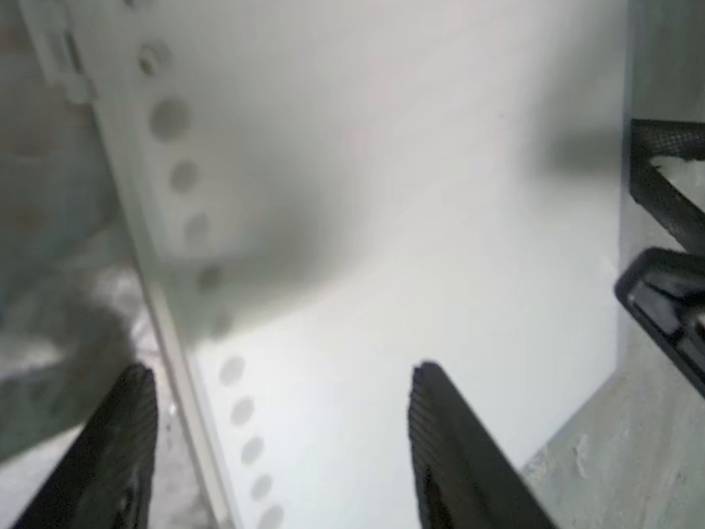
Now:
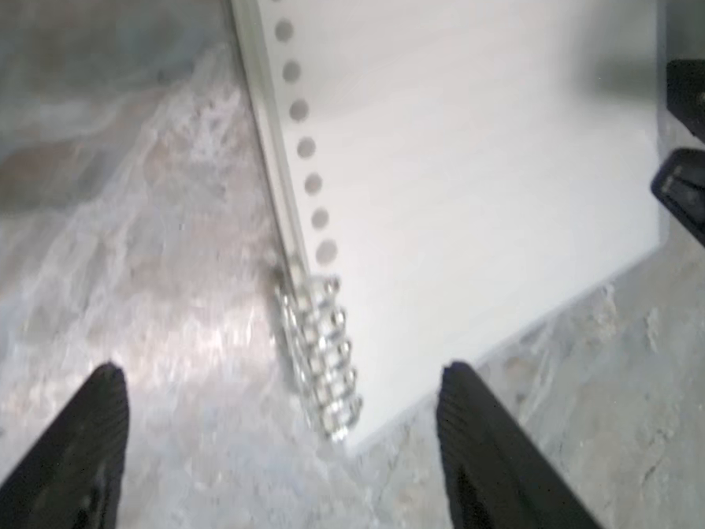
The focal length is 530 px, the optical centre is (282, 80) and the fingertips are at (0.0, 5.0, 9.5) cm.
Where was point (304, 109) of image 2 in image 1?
[227, 322]
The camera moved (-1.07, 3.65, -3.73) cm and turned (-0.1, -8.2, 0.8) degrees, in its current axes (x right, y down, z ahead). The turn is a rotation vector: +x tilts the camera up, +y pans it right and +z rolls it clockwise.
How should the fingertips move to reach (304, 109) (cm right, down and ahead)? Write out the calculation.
In image 1: (227, 322)
Lens distortion: small
With the camera's turn undone = (227, 322) rotated by (0.1, 8.2, -0.8) degrees = (306, 320)
Disparity in y = 320 − 109 = 211 px
Pixels from centre = 320 − 80 = 240 px
Depth = (focal length × move down − pixels from centre × move ahead) / disparity = (530 × 3.65 − 240 × (-3.73)) / 211 = (1934.5 − (-895.2)) / 211 = 2829.7 / 211 = 13.4 cm
Right of the camera = (x − centre x) × depth / focal length = (304 − 282) × 13.4 / 530 = 0.6 cm
Down from the camera = (y − centre y) × depth / focal length = (109 − 80) × 13.4 / 530 = 0.7 cm
From the fingertips = (right, down, depth) − fingertips = (0.6, 0.7, 13.4) − (0.0, 5.0, 9.5) = (0.6, -4.3, 3.9) cm
Would closing now pinch that exact spot? no
